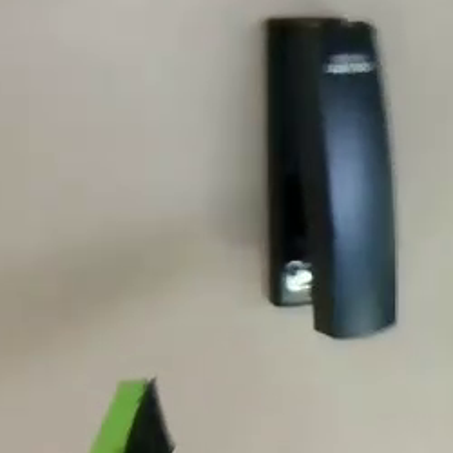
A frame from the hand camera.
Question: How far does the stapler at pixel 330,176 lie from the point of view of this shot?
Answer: 22.4 cm

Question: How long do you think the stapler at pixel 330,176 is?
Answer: 11.5 cm

